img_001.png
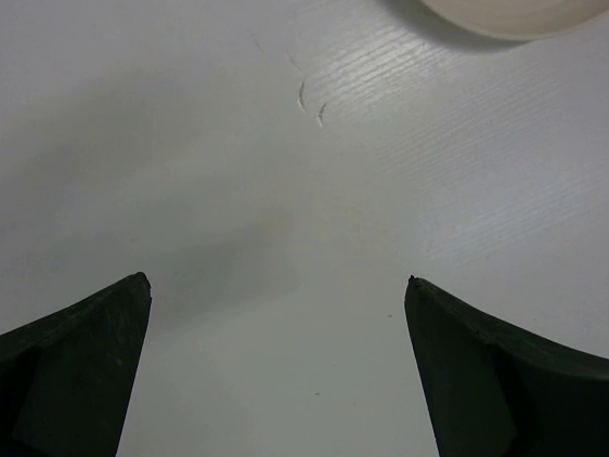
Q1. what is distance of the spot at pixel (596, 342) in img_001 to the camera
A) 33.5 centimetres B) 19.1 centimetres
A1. A

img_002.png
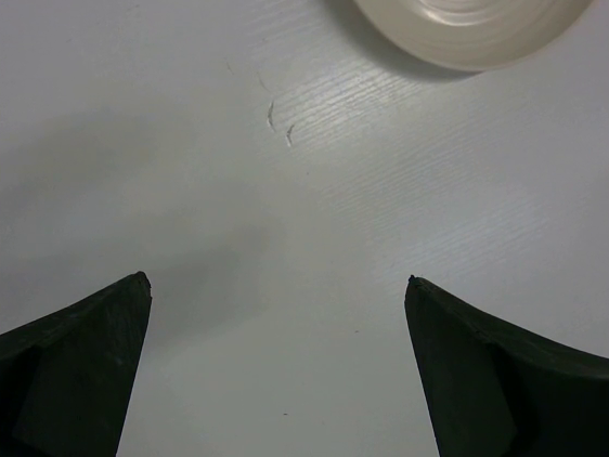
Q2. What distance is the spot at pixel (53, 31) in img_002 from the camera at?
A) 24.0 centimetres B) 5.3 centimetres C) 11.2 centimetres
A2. A

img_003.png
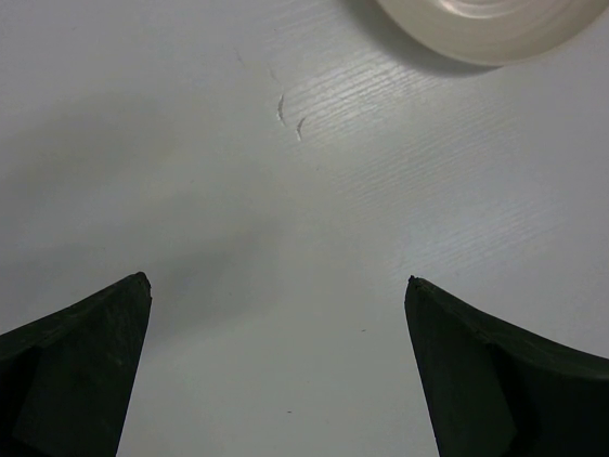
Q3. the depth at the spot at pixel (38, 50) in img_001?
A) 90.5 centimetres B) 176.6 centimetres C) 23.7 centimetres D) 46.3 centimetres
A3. C

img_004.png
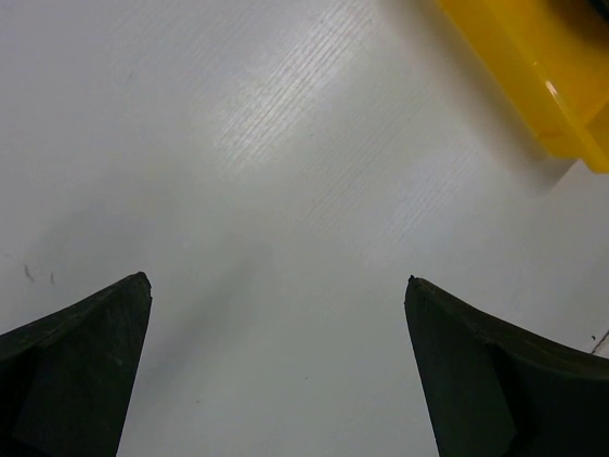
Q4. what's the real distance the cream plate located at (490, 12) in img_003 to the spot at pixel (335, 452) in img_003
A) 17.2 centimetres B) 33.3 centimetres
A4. B

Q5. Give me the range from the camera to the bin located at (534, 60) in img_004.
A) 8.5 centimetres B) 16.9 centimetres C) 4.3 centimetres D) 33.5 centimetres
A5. D

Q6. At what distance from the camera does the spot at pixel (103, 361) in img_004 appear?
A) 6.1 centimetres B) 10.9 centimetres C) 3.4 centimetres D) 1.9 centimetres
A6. B

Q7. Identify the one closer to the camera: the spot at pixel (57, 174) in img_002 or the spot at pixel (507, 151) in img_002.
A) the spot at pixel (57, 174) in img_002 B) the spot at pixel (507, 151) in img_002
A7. A

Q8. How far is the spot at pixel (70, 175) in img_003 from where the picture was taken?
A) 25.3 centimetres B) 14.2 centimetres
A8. A

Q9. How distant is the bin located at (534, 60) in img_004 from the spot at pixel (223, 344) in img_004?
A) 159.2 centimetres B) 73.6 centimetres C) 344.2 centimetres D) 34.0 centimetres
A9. D

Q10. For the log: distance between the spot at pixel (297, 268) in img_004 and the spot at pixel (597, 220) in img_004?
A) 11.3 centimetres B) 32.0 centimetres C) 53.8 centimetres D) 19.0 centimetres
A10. B

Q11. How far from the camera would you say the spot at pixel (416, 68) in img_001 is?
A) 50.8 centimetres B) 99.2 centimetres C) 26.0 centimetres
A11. C

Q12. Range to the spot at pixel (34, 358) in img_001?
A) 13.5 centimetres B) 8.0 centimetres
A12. B

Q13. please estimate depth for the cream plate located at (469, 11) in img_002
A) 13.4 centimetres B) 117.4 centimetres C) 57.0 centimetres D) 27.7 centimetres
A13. D

